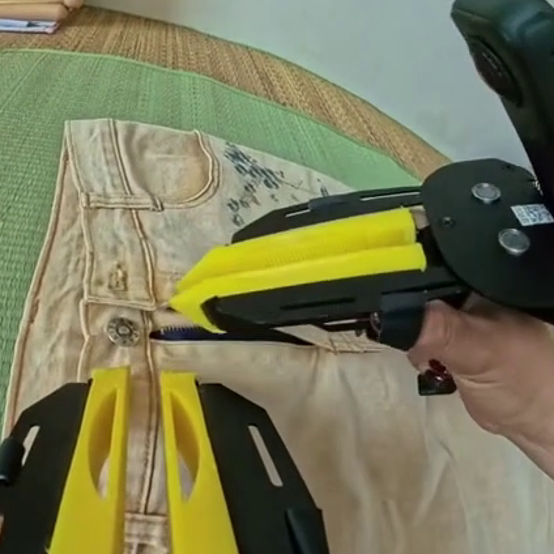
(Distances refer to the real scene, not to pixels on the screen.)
From the point at [97, 127] to the point at [474, 461] it is 52.2 cm.
From the point at [452, 461] to the point at [192, 64] it is 67.4 cm.
From the point at [237, 86] to the point at [239, 549] it is 67.6 cm.
Of the two, the point at [237, 86] and the point at [97, 127], the farther is the point at [237, 86].
